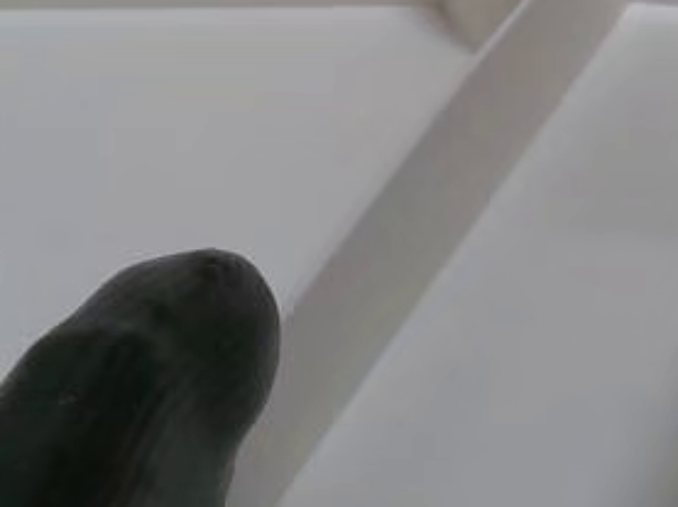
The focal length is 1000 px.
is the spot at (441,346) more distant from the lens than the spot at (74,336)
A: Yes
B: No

A

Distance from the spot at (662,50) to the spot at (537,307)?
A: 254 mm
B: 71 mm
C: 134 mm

B

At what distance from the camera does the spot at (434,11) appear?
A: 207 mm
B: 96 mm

A

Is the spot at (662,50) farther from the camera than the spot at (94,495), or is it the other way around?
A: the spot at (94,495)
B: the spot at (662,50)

B

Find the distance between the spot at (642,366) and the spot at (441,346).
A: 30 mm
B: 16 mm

A

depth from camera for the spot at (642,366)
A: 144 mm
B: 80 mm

A

